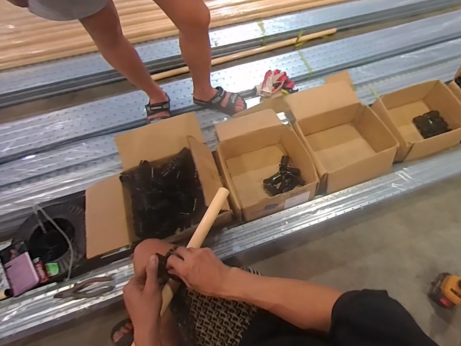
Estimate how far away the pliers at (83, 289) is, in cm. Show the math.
Opposite edges: (53, 297), (114, 280)
True size across the view ≈ 19.9 cm
Apparent size = sqrt((114 - 53)^2 + (297 - 280)^2) = 63 px
Focal length ≈ 260 px
Distance from the camera = focal length * true size / apparent size = 260 * 19.9 / 63 = 82.1 cm
